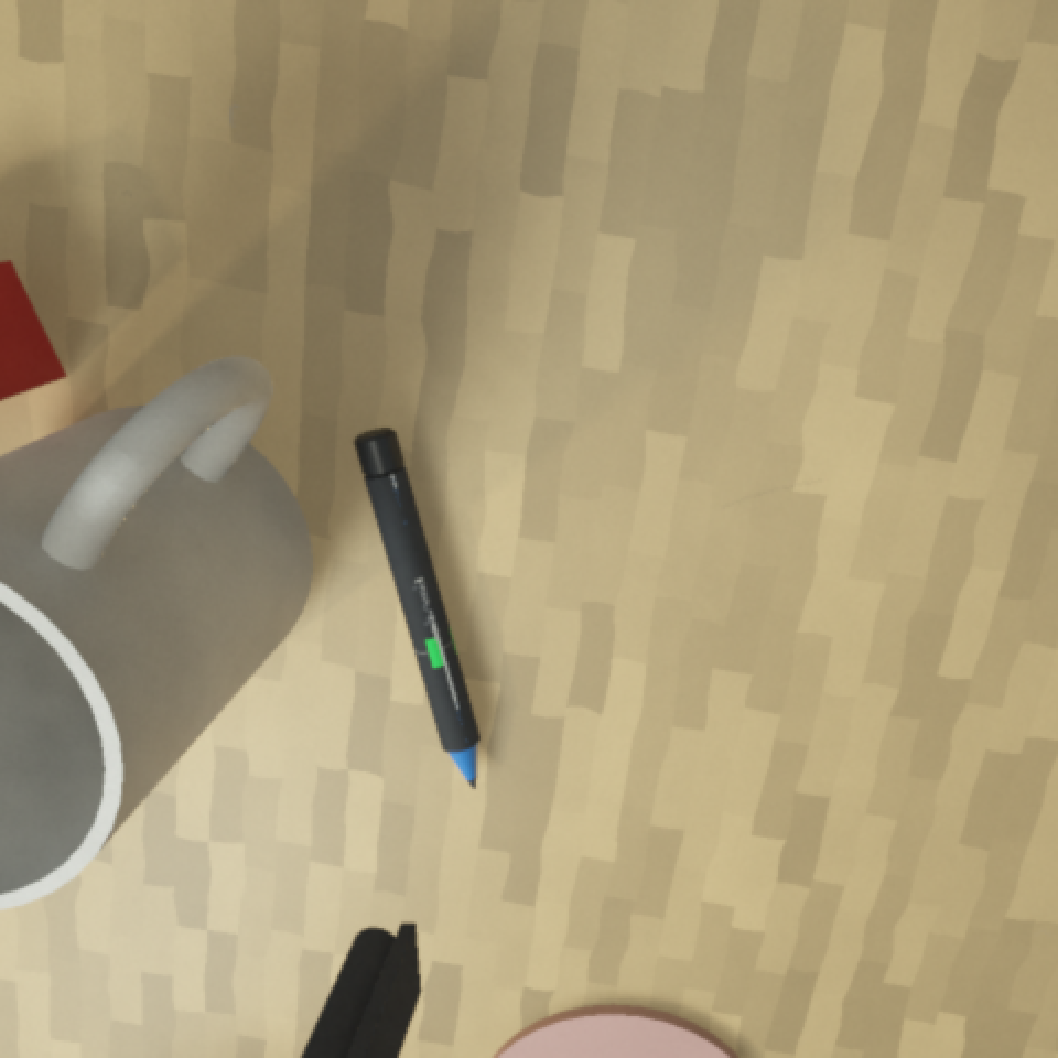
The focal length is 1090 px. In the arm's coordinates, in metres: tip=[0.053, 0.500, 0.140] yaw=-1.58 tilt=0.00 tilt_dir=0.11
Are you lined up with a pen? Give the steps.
Pen: pixel (419, 596)
Where the gripper would land: (742, 633)
Gap right in the picture ~ -0.080 m
Gap up in the picture ~ 0.012 m
Picture right, in the arm's axes = (cos(yaw), sin(yaw)) = (cos(-1.58), sin(-1.58)) = (-0.009, -1.000)
Picture up, in the arm's axes = (-sin(yaw), cos(yaw)) = (1.000, -0.009)
Move = gap right * picture right + gap up * picture up = -0.080 * (-0.009, -1.000) + 0.012 * (1.000, -0.009) = (0.013, 0.080) m
New position = tip + move = (0.053, 0.500) + (0.013, 0.080) = (0.066, 0.580) m
Length of the move = sqrt(0.013**2 + 0.080**2) = 0.081 m
Lined up (within 0.02 m)? 0.081 >= 0.02, so no
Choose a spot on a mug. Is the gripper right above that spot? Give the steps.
Mug: pixel (122, 613)
Where the gripper would land: (742, 633)
Gap right in the picture ~ -0.114 m
Gap up in the picture ~ 0.037 m
Picture right, in the arm's axes = (cos(yaw), sin(yaw)) = (cos(-1.58), sin(-1.58)) = (-0.009, -1.000)
Picture up, in the arm's axes = (-sin(yaw), cos(yaw)) = (1.000, -0.009)
Move = gap right * picture right + gap up * picture up = -0.114 * (-0.009, -1.000) + 0.037 * (1.000, -0.009) = (0.038, 0.114) m
New position = tip + move = (0.053, 0.500) + (0.038, 0.114) = (0.091, 0.614) m
Length of the move = sqrt(0.038**2 + 0.114**2) = 0.120 m
Lined up (within 0.02 m)? 0.120 >= 0.02, so no
